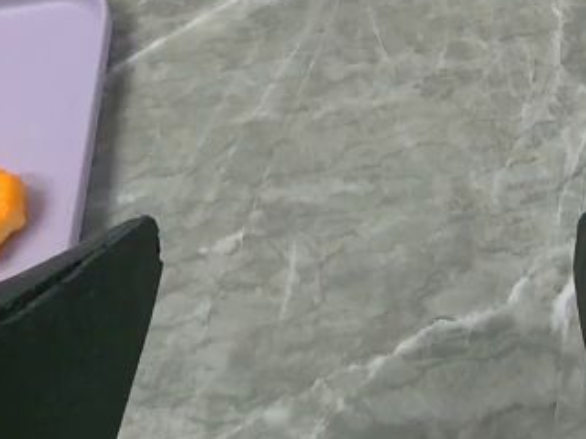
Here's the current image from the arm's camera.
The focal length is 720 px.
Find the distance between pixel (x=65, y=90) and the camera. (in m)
0.324 m.
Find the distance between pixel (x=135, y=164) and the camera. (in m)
0.302 m.
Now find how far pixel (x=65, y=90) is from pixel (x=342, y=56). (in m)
0.122 m.
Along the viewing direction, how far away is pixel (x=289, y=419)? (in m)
0.240 m.
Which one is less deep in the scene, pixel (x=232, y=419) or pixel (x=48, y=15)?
Pixel (x=232, y=419).
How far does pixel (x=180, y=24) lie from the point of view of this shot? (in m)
0.336 m.
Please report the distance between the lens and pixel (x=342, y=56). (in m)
0.308 m.
